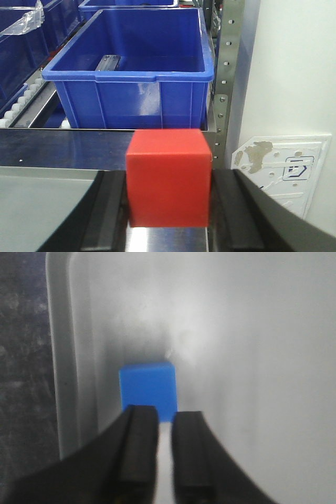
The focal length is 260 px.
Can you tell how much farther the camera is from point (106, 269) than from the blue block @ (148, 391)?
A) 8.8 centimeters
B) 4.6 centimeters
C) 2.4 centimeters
C
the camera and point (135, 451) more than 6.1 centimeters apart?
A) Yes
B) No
A
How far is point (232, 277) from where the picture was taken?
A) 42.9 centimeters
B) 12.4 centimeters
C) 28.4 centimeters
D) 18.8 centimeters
D
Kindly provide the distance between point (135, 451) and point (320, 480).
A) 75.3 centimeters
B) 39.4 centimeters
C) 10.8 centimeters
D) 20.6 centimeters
D
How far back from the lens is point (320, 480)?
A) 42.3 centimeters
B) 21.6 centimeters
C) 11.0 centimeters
B
